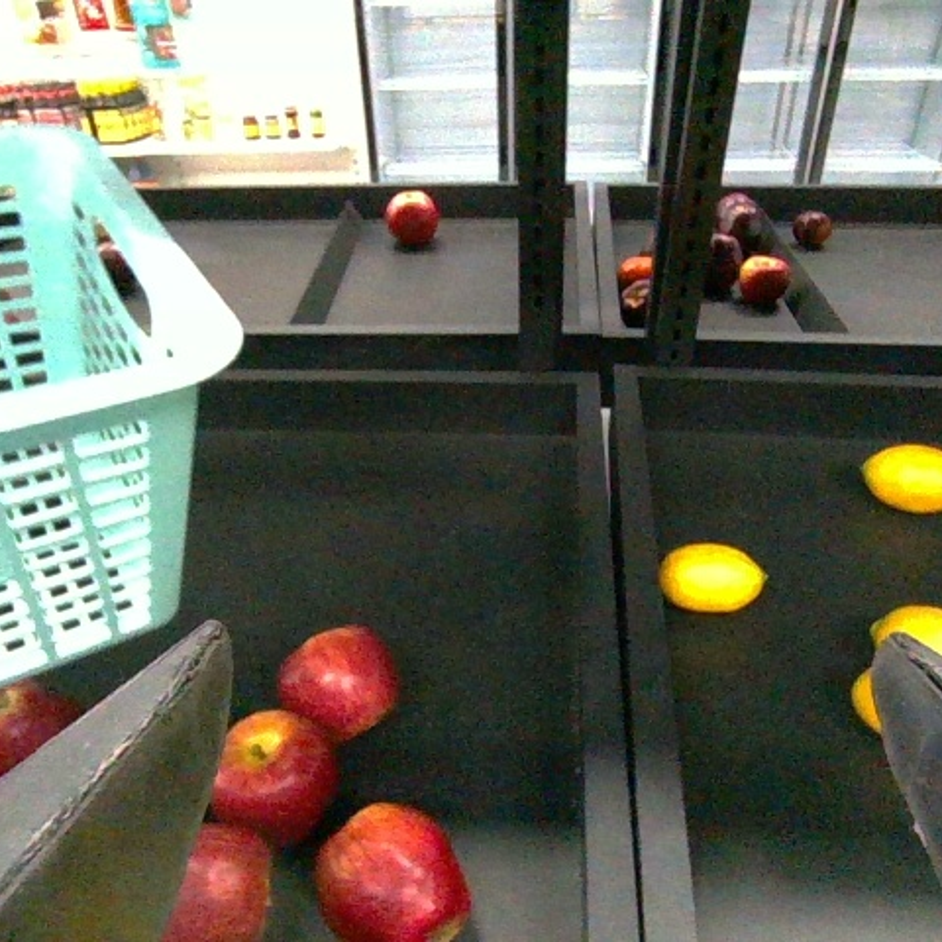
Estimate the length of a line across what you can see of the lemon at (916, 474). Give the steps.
Real size: about 6.9 cm
Edge pixels: (916, 444), (916, 513)
Size in the image = 513 - 444 = 69 px
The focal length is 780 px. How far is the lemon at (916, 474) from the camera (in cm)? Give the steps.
Depth = focal length * real size / size in the image = 780 * 6.9 / 69 = 78.0 cm
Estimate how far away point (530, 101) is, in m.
0.78
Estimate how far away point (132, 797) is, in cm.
7.6
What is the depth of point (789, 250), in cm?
136.5
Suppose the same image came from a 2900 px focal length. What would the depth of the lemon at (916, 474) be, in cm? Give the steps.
Depth = focal length * real size / size in the image = 2900 * 6.9 / 69 = 290.0 cm
